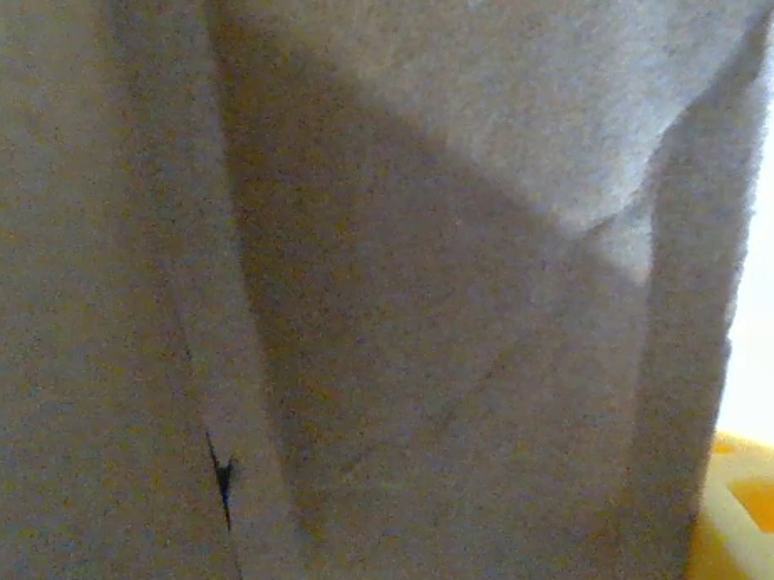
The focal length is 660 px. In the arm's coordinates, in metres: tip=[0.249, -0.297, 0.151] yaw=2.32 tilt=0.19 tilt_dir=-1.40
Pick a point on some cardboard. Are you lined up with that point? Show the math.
Cardboard: at (417, 220)
Going straight down, the gripper lands at: (462, 448)
Gap right in the image: about -0.001 m
Gap up in the image: about 0.041 m
Image right, in the arm's axes = (cos(yaw), sin(yaw)) = (cos(2.32), sin(2.32)) = (-0.681, 0.732)
Image up, in the arm's axes = (-sin(yaw), cos(yaw)) = (-0.732, -0.681)
Move = gap right * image right + gap up * image up = -0.001 * (-0.681, 0.732) + 0.041 * (-0.732, -0.681) = (-0.029, -0.029) m
Goal = tip + move = (0.249, -0.297) + (-0.029, -0.029) = (0.220, -0.326) m
Length of the move = sqrt((-0.029)^2 + (-0.029)^2) = 0.041 m
Lined up (within 0.02 m)? 0.041 >= 0.02, so no
